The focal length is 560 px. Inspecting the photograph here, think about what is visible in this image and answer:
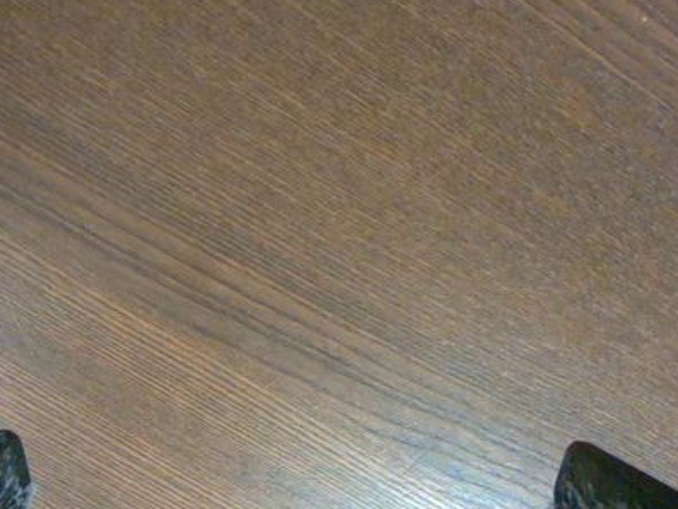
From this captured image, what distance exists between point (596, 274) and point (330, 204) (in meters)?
0.110

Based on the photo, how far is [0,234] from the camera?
0.681 feet

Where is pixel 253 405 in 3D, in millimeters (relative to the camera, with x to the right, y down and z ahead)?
(-35, 61, 222)

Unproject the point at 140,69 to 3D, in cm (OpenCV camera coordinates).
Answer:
(-7.5, -7.0, 20.6)

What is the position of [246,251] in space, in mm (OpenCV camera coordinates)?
(-36, -1, 216)

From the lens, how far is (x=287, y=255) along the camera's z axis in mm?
217

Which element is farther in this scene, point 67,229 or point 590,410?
point 590,410

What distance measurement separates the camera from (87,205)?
0.209 metres

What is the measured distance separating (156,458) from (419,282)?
0.424 ft

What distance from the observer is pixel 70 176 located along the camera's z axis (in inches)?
8.18

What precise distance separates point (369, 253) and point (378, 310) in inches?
0.90

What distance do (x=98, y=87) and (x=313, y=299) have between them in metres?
0.115

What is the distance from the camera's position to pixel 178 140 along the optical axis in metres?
0.210

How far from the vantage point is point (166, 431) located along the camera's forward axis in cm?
22.0

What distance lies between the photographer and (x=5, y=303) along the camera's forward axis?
21.0cm

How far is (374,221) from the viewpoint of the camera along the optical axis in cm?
21.9

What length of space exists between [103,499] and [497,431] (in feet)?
0.545

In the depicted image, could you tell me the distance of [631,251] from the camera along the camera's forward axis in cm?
22.8

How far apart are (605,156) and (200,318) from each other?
0.561 feet
